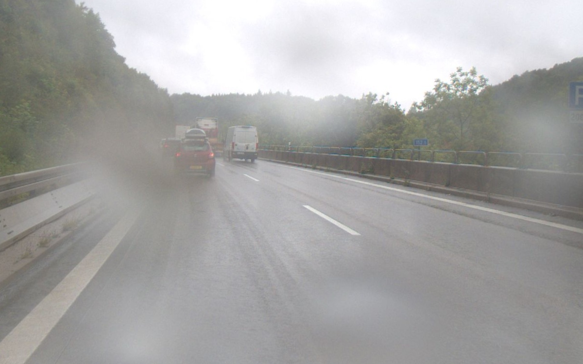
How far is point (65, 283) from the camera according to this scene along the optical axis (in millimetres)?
8359

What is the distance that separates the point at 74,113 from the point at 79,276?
33.6 metres

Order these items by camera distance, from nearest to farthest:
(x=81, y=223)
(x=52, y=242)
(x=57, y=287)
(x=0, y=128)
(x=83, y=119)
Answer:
(x=57, y=287) → (x=52, y=242) → (x=81, y=223) → (x=0, y=128) → (x=83, y=119)

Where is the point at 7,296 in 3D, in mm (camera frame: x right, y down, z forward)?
(-2760, 1068, 7493)

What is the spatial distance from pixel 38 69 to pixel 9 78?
22.2 feet

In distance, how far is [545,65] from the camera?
17855 millimetres

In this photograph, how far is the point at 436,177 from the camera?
1083 inches

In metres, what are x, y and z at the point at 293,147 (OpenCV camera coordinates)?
(0.10, -2.45, 57.95)

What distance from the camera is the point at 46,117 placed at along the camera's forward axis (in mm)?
35981

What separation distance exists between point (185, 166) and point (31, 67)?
501 inches

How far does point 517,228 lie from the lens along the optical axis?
18822 mm

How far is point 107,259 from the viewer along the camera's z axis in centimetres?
993

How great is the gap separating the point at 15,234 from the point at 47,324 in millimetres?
4388

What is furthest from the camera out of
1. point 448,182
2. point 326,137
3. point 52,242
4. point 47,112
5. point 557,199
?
point 326,137

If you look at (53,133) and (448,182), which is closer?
(448,182)

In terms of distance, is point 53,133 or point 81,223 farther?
point 53,133

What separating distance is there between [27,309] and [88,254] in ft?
11.7

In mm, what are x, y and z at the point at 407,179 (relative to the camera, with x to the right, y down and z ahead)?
(4140, -93, 28531)

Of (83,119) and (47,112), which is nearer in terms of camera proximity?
(47,112)

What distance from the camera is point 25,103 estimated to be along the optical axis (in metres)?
34.3

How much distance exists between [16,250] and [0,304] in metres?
2.76

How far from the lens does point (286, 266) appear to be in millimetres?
9899

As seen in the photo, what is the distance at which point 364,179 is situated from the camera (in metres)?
31.1
